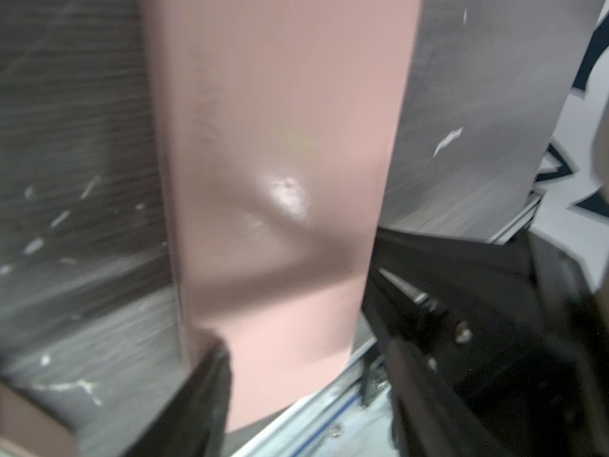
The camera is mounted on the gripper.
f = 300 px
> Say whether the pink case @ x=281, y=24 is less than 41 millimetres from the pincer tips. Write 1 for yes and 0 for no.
0
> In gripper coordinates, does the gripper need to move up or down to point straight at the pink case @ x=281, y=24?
up
